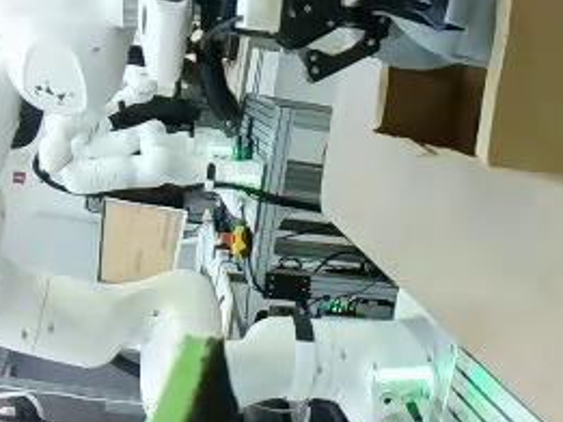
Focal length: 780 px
Question: Find the real distance, not the image one, between pixel (471, 395) and pixel (171, 255). Give it in centimeters.
Answer: 244.7

Question: Find the real distance, not the image one, between pixel (369, 100) and pixel (393, 339). Give it in centimeters.
Answer: 32.4

Question: Find the real distance, not the image one, between pixel (160, 169) and pixel (158, 33). Give it in centimeters.
Answer: 191.9

Question: depth from camera for pixel (160, 169)
Give it in centimeters.
Answer: 240.0

Question: Seen from the camera, which is farther off, pixel (471, 395) or pixel (158, 33)?
Answer: pixel (471, 395)

Question: Looking at this photo, is pixel (171, 255) or pixel (557, 52) farther from where the picture was taken?
Answer: pixel (171, 255)

Question: depth from camera for pixel (369, 100)
Give it in centimeters.
Answer: 102.8

Question: How far away from the viewer does pixel (393, 339) sit, in centimeters?
Answer: 104.1

